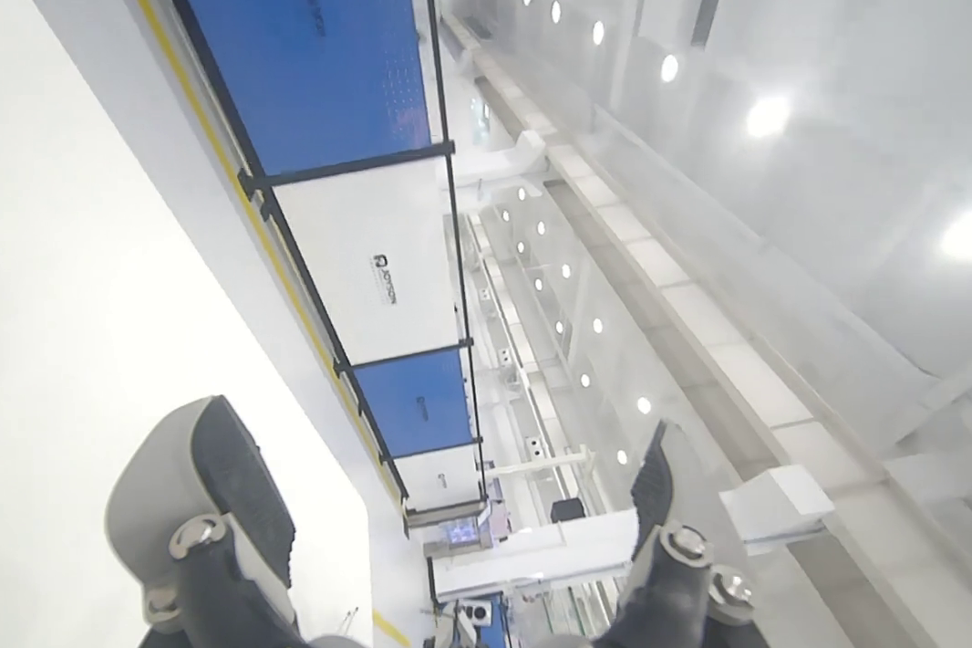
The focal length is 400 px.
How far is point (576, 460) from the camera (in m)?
4.69
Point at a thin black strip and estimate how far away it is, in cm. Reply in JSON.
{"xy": [441, 150], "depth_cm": 163.6}
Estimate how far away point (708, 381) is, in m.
4.19
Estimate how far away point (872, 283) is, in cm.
307.8
